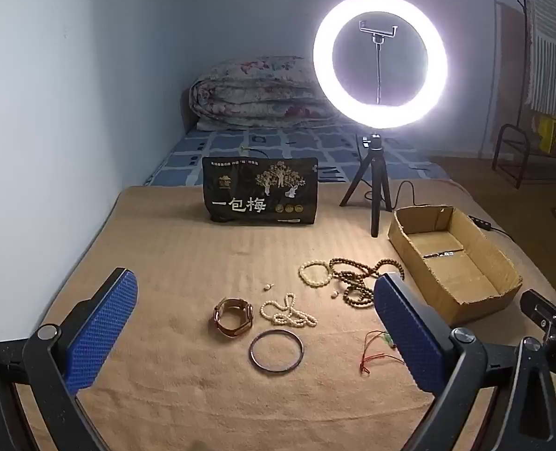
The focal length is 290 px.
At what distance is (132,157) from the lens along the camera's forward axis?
2.409ft

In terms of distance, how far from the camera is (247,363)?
34.4cm

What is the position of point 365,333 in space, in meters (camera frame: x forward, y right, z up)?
(0.380, 0.127, -0.156)

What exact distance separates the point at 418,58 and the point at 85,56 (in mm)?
676

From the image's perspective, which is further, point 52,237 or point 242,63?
point 242,63

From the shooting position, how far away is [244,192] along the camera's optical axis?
1.914ft

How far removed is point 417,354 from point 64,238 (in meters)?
0.575

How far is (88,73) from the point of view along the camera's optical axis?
0.455m

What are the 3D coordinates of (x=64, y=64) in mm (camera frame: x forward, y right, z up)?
(370, -405, 298)

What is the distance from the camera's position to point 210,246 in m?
0.545

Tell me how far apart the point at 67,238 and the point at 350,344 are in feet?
1.737

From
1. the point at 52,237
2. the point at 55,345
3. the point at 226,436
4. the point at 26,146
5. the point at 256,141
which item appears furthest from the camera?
the point at 256,141

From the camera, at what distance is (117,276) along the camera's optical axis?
9.6cm

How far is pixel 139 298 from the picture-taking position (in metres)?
0.420

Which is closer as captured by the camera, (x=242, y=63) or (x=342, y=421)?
(x=342, y=421)

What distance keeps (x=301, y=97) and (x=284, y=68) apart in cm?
15.7

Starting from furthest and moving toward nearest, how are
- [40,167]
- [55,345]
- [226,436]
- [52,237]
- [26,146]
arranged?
[52,237] → [40,167] → [26,146] → [226,436] → [55,345]

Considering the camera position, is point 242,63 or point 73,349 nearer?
point 73,349

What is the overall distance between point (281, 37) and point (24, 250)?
161.1 centimetres

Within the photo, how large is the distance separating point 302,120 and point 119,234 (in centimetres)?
98.8

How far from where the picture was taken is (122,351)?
0.334 metres

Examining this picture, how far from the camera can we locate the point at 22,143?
0.997 ft

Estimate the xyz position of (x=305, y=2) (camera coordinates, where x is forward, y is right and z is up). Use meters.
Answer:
(1.273, 0.189, 1.261)
